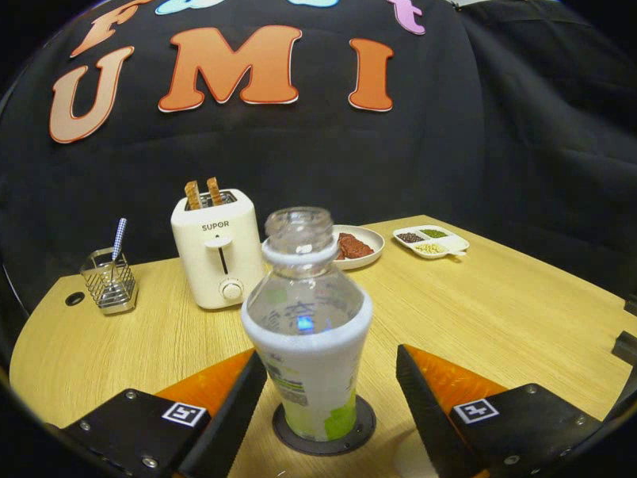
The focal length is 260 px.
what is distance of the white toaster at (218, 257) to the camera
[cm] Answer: 29.4
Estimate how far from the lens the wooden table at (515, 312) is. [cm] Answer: 28.3
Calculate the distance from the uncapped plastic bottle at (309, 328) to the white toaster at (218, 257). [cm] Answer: 23.6
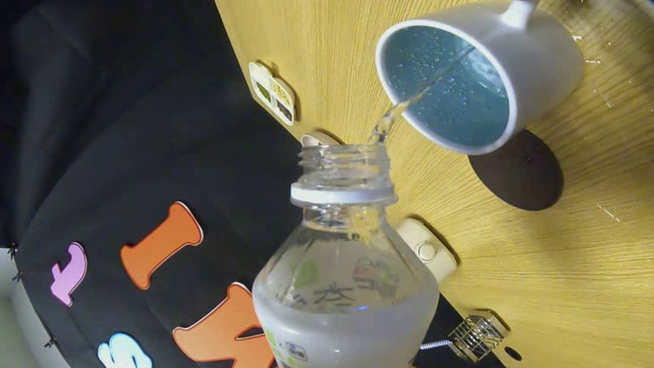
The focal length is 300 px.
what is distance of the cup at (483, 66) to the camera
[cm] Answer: 17.1
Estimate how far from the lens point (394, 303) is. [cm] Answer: 7.2
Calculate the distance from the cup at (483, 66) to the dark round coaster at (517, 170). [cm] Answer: 10.7
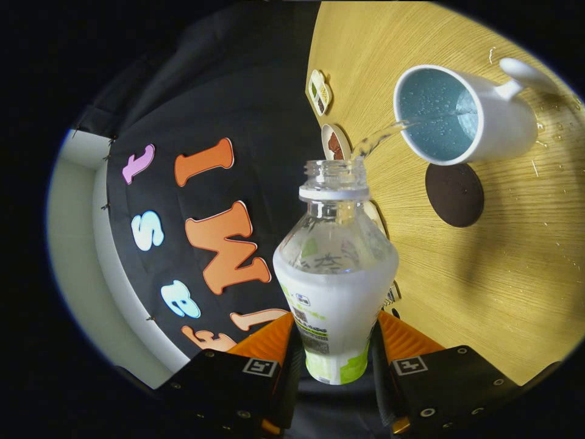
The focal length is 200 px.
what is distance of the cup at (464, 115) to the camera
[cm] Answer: 10.8
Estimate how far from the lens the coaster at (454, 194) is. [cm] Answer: 17.5
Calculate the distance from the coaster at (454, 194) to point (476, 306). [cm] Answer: 18.6
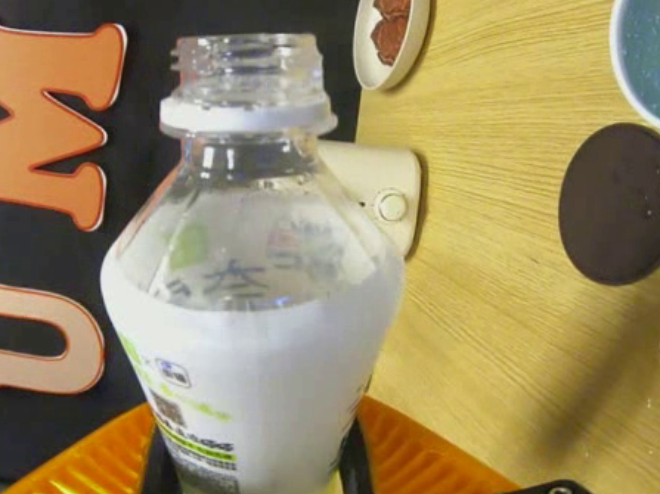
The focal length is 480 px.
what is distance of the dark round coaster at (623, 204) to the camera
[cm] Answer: 23.4
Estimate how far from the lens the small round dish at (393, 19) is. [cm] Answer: 50.5
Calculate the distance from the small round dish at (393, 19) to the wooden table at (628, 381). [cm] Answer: 48.9
